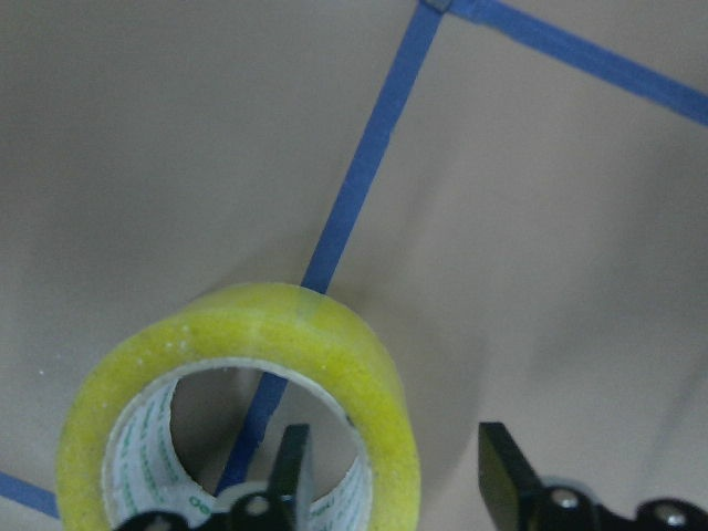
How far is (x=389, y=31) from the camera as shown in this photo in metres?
0.205

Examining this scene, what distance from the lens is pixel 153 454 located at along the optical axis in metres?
0.201

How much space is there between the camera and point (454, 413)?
22.0 cm

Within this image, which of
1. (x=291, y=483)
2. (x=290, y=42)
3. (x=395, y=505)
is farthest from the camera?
(x=290, y=42)

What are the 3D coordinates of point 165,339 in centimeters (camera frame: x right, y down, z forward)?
(-6.1, 2.3, 16.5)

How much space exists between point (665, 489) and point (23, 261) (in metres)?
0.293

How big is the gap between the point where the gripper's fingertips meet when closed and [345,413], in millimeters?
20

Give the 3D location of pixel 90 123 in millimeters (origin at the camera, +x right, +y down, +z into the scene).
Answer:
(-109, -59, 211)

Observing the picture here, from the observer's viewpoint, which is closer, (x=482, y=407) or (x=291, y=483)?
(x=291, y=483)

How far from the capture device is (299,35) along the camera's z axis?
8.12 inches

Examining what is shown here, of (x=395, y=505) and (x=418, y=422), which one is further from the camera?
(x=418, y=422)

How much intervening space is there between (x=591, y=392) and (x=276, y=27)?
0.656ft

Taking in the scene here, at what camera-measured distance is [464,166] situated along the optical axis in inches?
8.23

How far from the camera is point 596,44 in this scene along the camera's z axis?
202 mm

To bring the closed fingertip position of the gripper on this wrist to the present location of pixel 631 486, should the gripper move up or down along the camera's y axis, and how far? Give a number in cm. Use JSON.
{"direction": "down", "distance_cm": 3.7}

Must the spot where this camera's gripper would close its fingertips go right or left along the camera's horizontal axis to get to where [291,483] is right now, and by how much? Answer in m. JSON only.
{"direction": "left", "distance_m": 0.027}

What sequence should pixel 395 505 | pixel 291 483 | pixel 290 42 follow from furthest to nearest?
pixel 290 42
pixel 395 505
pixel 291 483

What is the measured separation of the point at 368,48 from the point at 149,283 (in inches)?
5.23

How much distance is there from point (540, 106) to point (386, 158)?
6.5cm

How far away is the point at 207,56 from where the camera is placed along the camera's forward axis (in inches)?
8.18

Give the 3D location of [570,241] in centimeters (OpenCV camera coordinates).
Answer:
(8.8, -1.1, 21.1)

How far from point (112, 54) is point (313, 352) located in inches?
5.83

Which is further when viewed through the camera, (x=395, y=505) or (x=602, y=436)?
(x=602, y=436)

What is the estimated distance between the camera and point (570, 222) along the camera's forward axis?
0.691ft

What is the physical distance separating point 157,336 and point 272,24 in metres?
0.130

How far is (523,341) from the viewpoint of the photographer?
8.50 inches

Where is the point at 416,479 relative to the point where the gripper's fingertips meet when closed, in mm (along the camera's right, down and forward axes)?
(8, 13, 10)
